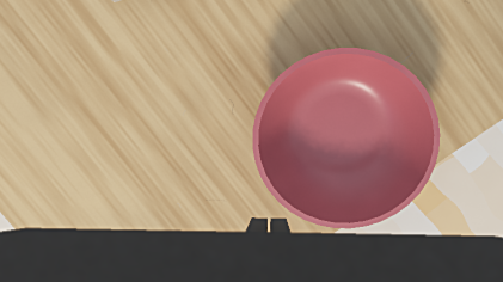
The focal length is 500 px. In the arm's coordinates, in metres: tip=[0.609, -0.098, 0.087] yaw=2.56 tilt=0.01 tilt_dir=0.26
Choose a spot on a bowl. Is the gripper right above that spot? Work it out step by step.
Bowl: pixel (345, 138)
Going straight down, the gripper lands at: (276, 109)
Offset right in the picture ≈ 0.039 m
Offset up in the picture ≈ -0.019 m
Picture right, in the arm's axes = (cos(yaw), sin(yaw)) = (cos(2.56), sin(2.56)) = (-0.836, 0.549)
Picture up, in the arm's axes = (-sin(yaw), cos(yaw)) = (-0.549, -0.836)
Move = offset right * picture right + offset up * picture up = 0.039 * (-0.836, 0.549) + (-0.019) * (-0.549, -0.836) = (-0.022, 0.037) m
Target = tip + move = (0.609, -0.098) + (-0.022, 0.037) = (0.587, -0.061) m
Length of the move = sqrt((-0.022)^2 + 0.037^2) = 0.043 m
Lined up (within 0.02 m)? 0.043 >= 0.02, so no
